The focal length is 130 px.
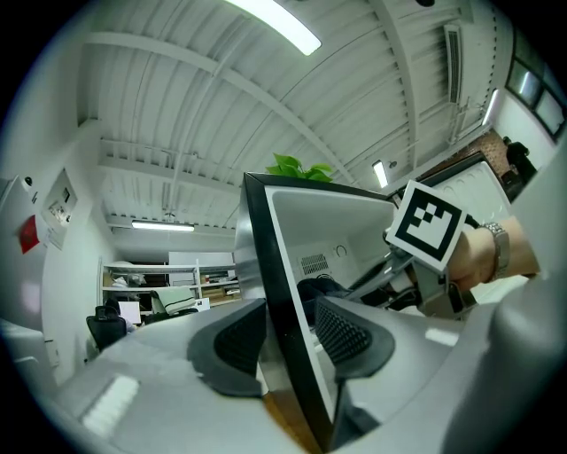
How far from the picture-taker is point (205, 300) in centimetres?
205.1

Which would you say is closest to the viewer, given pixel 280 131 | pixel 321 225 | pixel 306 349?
pixel 306 349

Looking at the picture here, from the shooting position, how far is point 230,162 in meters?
1.878

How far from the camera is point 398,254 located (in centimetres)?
12.7

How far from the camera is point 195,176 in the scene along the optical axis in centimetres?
182.1

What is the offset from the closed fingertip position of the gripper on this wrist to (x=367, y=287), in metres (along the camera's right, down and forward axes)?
(0.090, 0.018, 0.036)

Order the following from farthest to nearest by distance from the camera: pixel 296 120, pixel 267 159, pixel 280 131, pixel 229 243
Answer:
pixel 229 243, pixel 267 159, pixel 280 131, pixel 296 120

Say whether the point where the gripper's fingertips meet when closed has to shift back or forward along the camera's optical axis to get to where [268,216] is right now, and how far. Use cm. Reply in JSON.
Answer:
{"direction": "forward", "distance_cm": 2.7}

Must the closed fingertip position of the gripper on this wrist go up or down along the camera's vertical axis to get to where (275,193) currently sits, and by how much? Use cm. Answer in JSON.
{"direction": "up", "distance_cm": 9.9}

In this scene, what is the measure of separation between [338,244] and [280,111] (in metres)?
1.580

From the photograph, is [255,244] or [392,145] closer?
[255,244]

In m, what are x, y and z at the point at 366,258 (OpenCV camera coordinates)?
(0.261, 0.094, 0.410)

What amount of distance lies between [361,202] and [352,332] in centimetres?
25.0

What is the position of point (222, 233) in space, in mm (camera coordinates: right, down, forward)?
(-1847, 87, 3552)

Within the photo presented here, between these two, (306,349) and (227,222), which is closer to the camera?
(306,349)

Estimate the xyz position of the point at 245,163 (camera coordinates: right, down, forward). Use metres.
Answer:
(-0.688, -1.084, 1.981)

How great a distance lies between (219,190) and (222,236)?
6.400 ft

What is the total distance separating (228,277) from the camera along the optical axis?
3.422 metres

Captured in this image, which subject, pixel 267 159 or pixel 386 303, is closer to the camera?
pixel 386 303

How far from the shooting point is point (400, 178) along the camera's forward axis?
121.02 inches

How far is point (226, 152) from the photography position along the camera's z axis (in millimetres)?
1702

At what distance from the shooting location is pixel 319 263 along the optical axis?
0.387 meters

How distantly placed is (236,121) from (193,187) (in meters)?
1.222

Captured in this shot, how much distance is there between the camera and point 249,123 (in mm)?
1418

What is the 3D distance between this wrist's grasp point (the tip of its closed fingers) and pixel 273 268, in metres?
0.030

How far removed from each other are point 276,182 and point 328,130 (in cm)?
224.5

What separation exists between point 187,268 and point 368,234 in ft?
11.634
